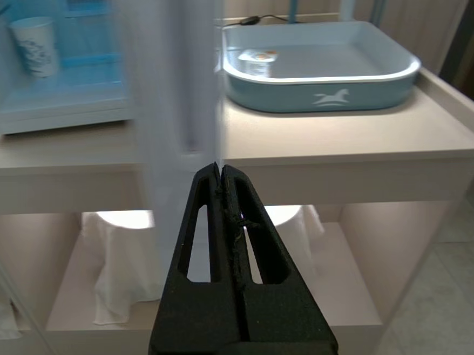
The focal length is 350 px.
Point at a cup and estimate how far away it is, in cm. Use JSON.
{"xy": [32, 28], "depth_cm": 59.2}
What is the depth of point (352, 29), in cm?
82.6
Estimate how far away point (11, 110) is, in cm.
55.0
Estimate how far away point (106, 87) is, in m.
0.59
